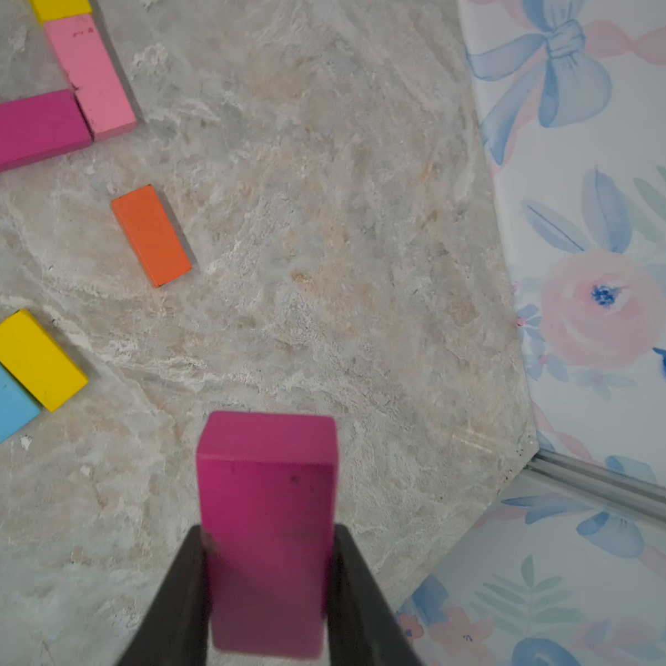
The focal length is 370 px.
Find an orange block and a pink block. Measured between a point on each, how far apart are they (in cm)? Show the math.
Orange block: pixel (140, 211), depth ≈ 25.0 cm
Pink block: pixel (265, 456), depth ≈ 7.2 cm
Offset in the image plane ≈ 13.3 cm
Depth offset = 25.0 − 7.2 = 17.8 cm
Total distance = √(offset in the image plane² + depth offset²) = √(13.3² + 17.8²) = 22.2 cm
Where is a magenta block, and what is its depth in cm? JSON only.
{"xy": [29, 130], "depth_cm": 21.8}
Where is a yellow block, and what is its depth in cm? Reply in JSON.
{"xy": [21, 345], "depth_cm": 22.8}
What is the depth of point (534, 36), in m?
0.376
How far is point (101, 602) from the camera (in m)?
0.276
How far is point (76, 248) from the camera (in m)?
0.248
